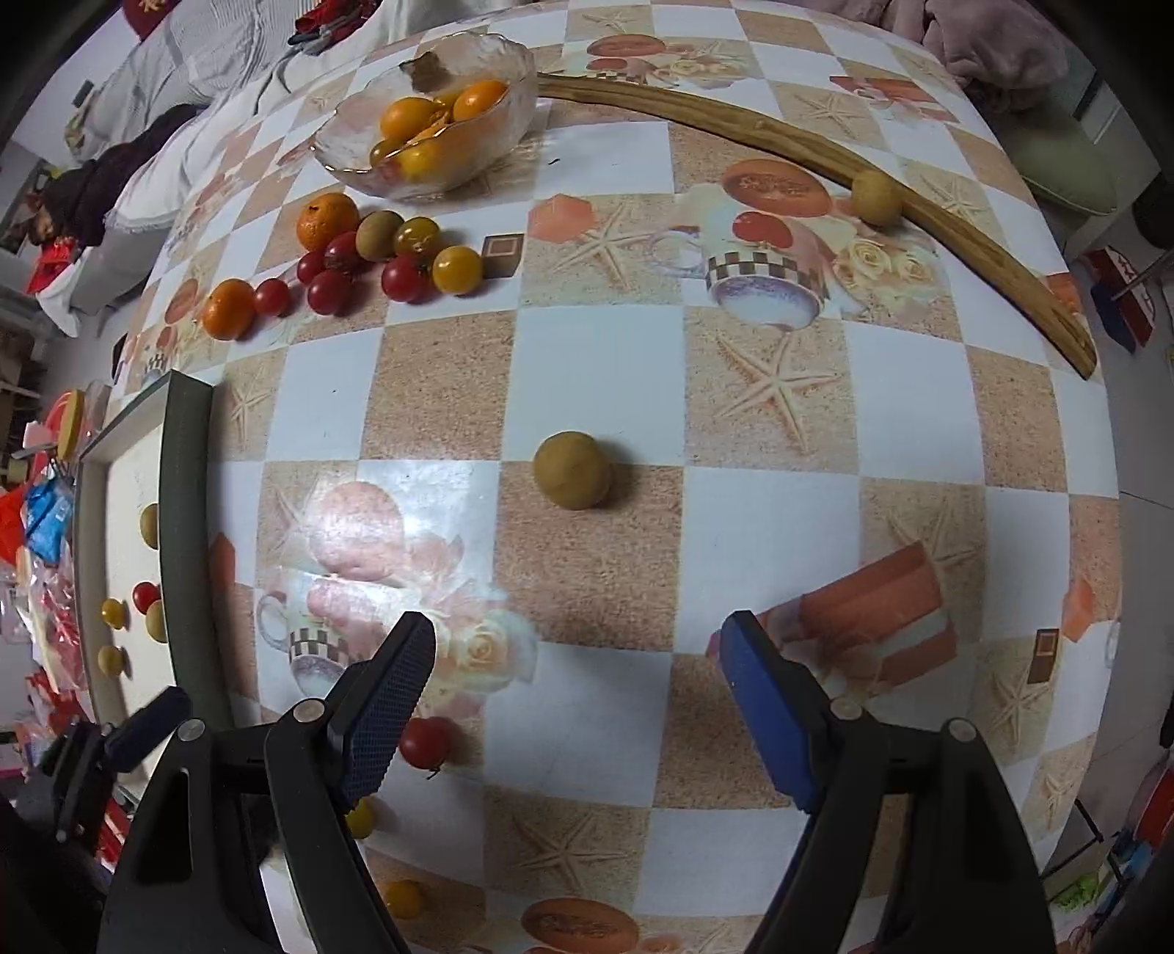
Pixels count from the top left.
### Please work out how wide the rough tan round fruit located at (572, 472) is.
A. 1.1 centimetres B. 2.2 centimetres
B

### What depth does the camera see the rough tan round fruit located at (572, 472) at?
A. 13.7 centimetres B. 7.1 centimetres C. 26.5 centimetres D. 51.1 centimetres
A

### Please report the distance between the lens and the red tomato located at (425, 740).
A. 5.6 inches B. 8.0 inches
A

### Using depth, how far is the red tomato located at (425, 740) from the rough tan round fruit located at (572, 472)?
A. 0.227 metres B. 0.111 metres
B

